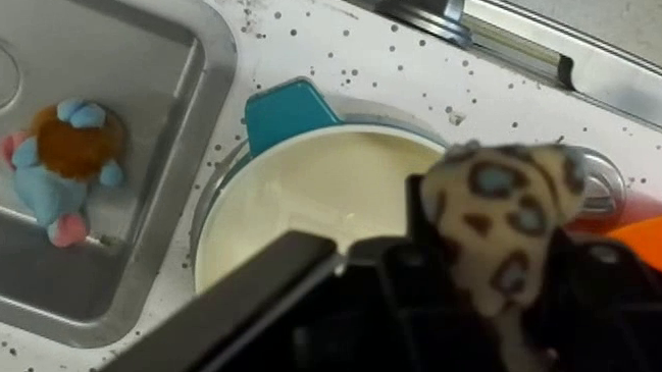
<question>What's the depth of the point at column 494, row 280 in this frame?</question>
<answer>~128 millimeters</answer>
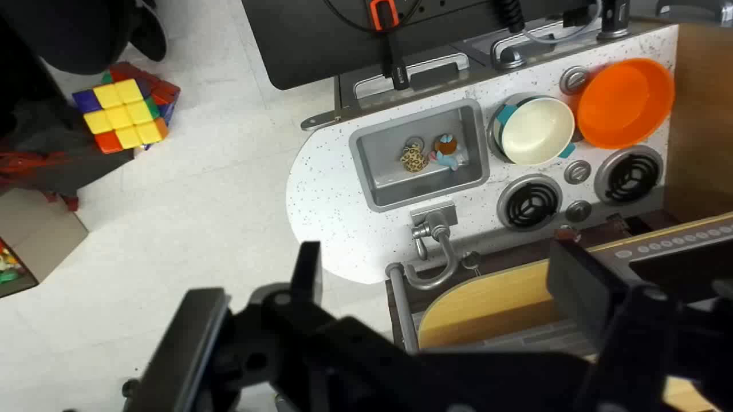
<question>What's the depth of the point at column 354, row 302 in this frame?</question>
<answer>~1807 millimeters</answer>
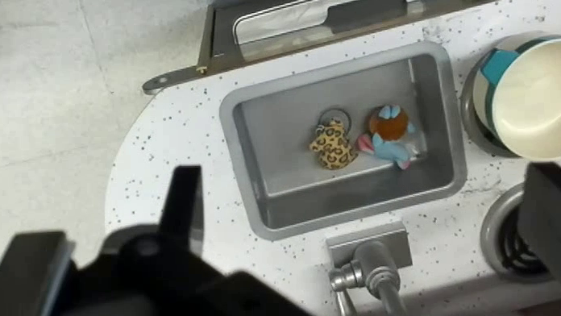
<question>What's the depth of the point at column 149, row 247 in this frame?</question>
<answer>~114 millimeters</answer>
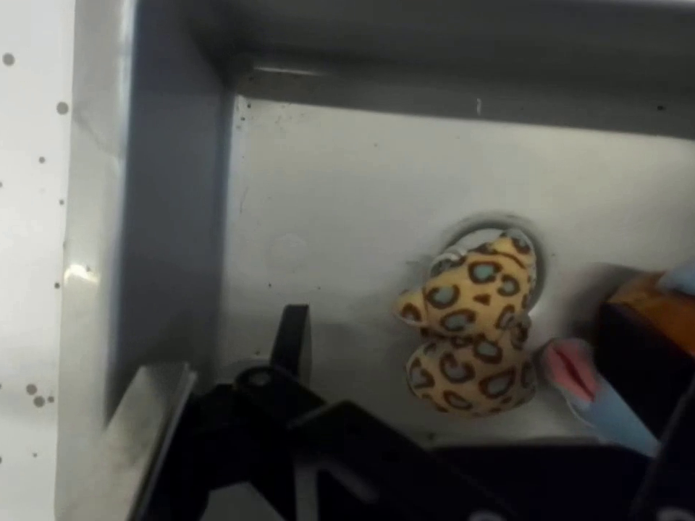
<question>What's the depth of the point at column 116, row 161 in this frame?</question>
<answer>~145 millimeters</answer>
